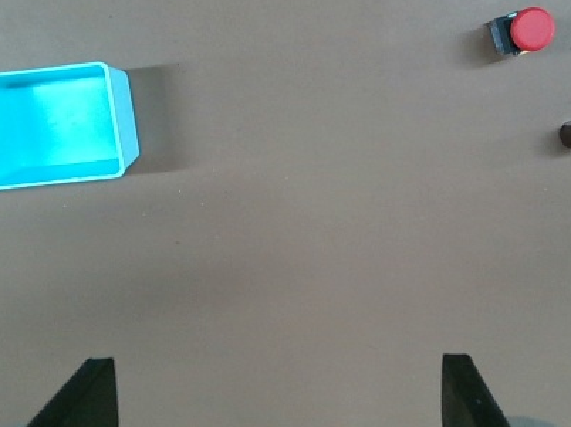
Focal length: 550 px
The distance between the lens and the red button located at <531, 26> is 19.1 inches.
To reach the red button located at <531, 26>, the hand has to go right.
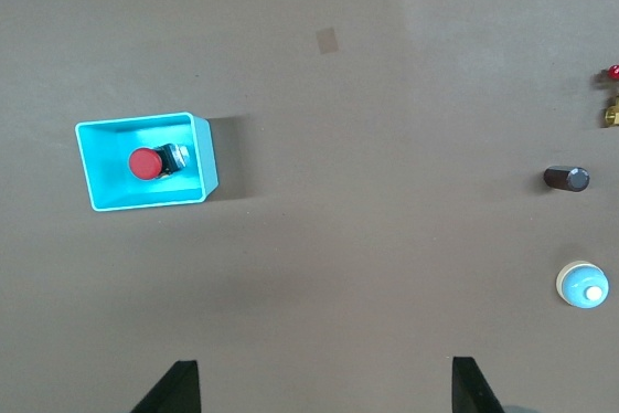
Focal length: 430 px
The distance between the lens and the red button located at <145, 160> is 19.9 inches.
To reach the red button located at <145, 160>, the hand has to go left.
